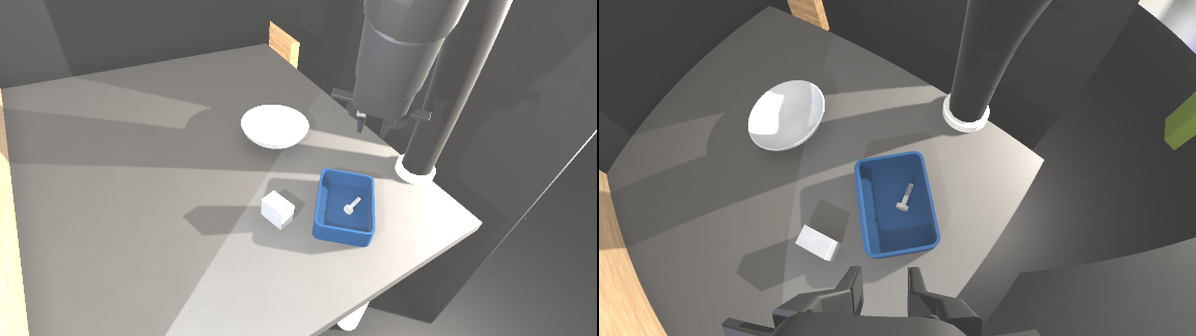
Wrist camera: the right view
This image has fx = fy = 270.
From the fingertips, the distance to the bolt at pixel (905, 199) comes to 30.3cm.
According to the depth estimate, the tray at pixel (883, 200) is 43.9cm from the camera.
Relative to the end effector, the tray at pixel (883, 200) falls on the left.
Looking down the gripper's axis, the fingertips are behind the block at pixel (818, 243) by 24.3cm.
